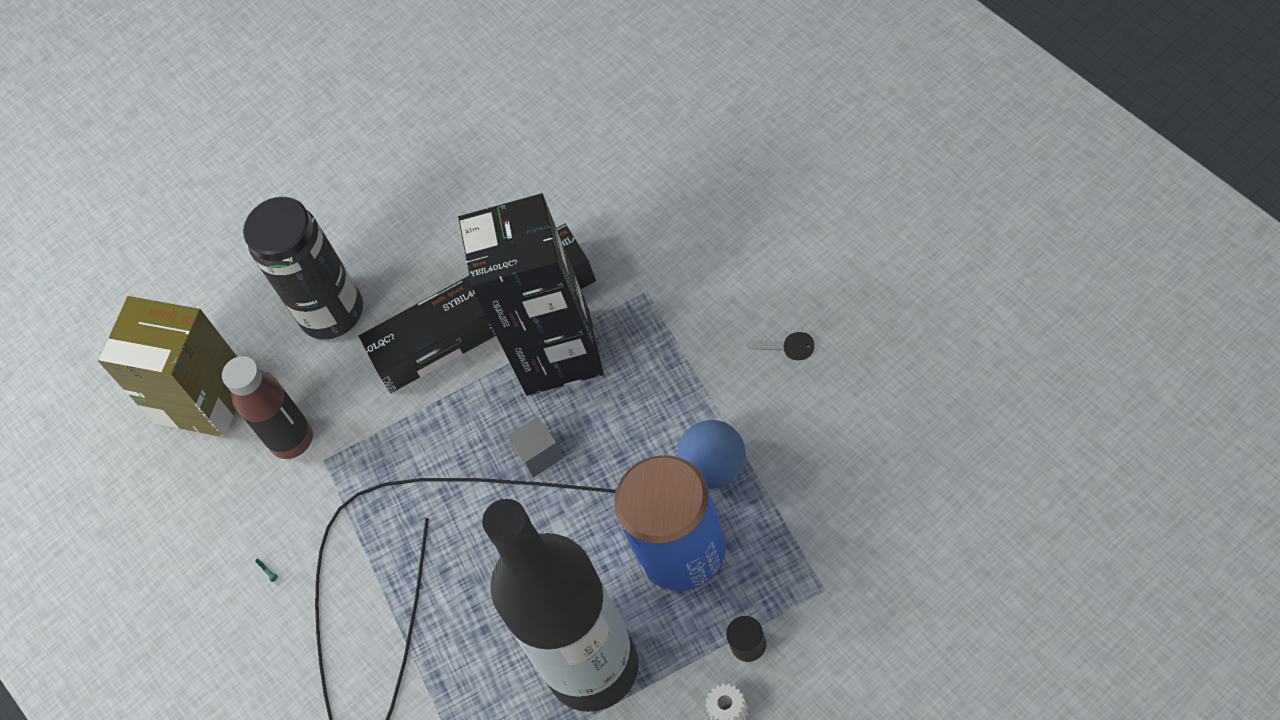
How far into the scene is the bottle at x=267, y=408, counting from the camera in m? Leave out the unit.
1.54
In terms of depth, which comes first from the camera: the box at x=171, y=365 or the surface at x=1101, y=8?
box at x=171, y=365
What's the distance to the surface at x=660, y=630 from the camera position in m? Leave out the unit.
1.49
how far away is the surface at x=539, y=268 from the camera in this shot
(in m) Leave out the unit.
1.44
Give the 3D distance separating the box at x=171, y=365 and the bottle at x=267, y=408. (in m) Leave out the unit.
0.09
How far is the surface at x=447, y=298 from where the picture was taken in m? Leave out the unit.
1.63
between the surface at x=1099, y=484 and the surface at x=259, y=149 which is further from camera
surface at x=259, y=149
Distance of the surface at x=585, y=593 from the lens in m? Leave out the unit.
1.30
